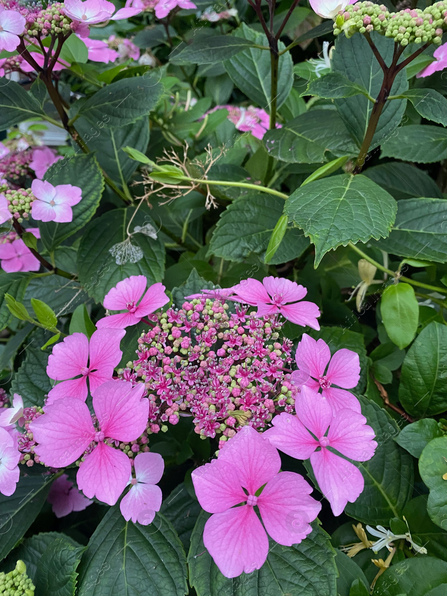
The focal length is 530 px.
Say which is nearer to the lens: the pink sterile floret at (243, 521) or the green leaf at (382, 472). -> The pink sterile floret
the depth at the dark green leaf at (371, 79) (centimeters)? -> 28.0 cm
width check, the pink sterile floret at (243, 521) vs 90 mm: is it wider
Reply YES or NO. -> NO
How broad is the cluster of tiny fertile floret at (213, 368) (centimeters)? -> 6.5 cm
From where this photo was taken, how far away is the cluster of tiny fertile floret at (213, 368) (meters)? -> 0.210 m
